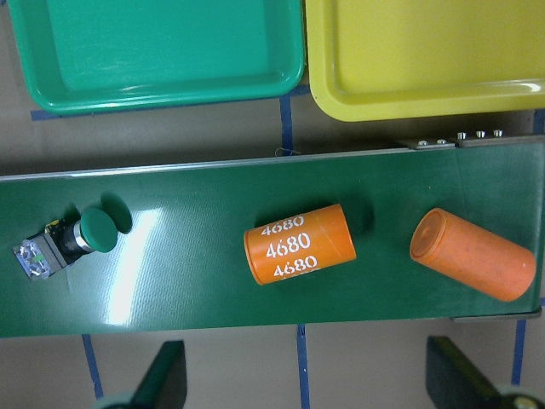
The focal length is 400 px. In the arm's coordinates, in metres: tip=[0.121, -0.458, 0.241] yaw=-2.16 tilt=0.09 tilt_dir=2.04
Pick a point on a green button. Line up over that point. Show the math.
Green button: at (99, 232)
Going straight down, the gripper lands at: (298, 245)
Gap right in the picture ≈ -0.164 m
Gap up in the picture ≈ 0.006 m
Picture right, in the arm's axes = (cos(yaw), sin(yaw)) = (cos(-2.16), sin(-2.16)) = (-0.556, -0.831)
Picture up, in the arm's axes = (-sin(yaw), cos(yaw)) = (0.831, -0.556)
Move = gap right × picture right + gap up × picture up = -0.164 × (-0.556, -0.831) + 0.006 × (0.831, -0.556) = (0.096, 0.133) m
New position = tip + move = (0.121, -0.458) + (0.096, 0.133) = (0.217, -0.325) m
Length of the move = √(0.096² + 0.133²) = 0.164 m
Lined up already (within 0.02 m)? 0.164 ≥ 0.02, so no
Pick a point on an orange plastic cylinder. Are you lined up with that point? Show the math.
Orange plastic cylinder: at (449, 244)
Going straight down, the gripper lands at: (298, 245)
Gap right in the picture ≈ 0.113 m
Gap up in the picture ≈ -0.002 m
Picture right, in the arm's axes = (cos(yaw), sin(yaw)) = (cos(-2.16), sin(-2.16)) = (-0.556, -0.831)
Picture up, in the arm's axes = (-sin(yaw), cos(yaw)) = (0.831, -0.556)
Move = gap right × picture right + gap up × picture up = 0.113 × (-0.556, -0.831) + (-0.002) × (0.831, -0.556) = (-0.064, -0.093) m
New position = tip + move = (0.121, -0.458) + (-0.064, -0.093) = (0.057, -0.551) m
Length of the move = √((-0.064)² + (-0.093)²) = 0.113 m
Lined up (within 0.02 m)? 0.113 ≥ 0.02, so no
